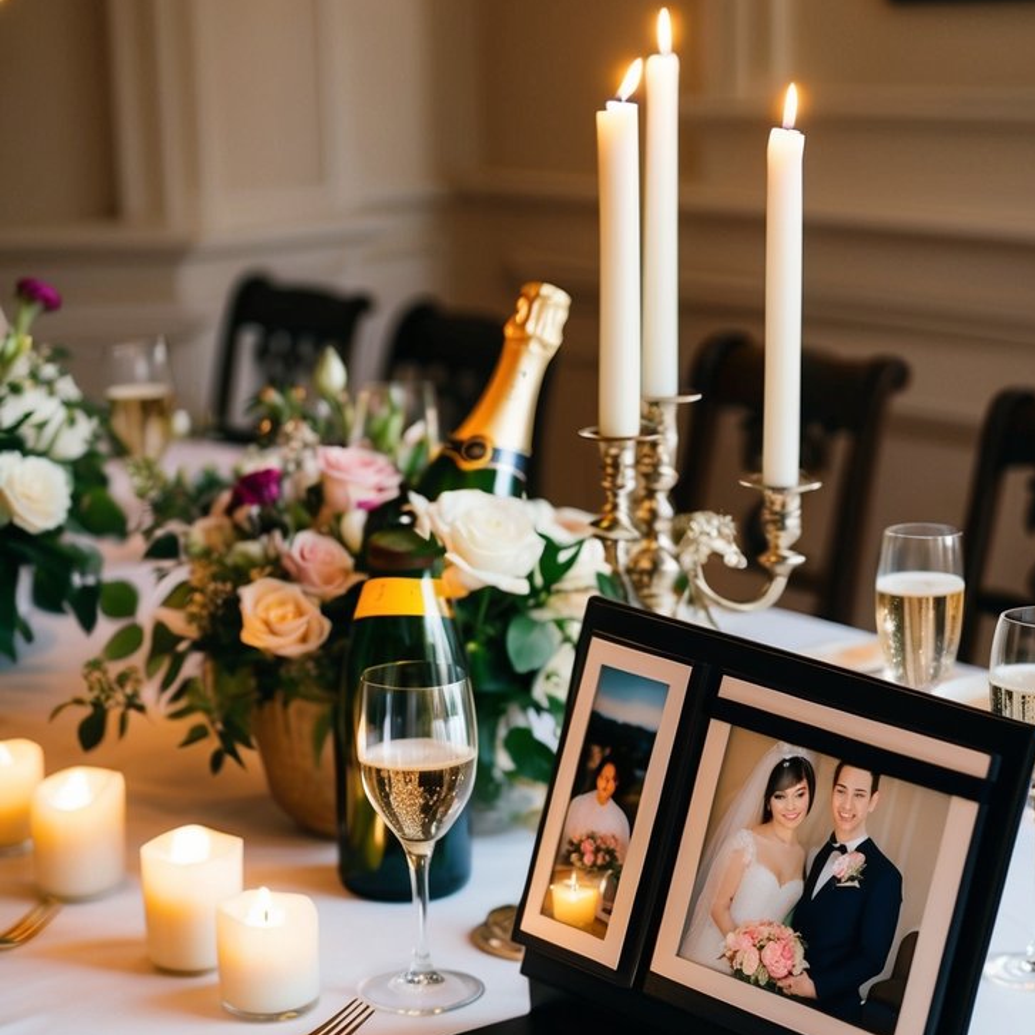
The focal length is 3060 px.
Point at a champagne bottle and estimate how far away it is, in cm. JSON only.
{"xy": [378, 640], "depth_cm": 180.0}
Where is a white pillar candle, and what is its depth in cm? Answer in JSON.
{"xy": [784, 304], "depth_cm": 170.9}
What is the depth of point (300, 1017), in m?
1.655
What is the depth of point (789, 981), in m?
1.475
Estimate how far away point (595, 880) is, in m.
1.575
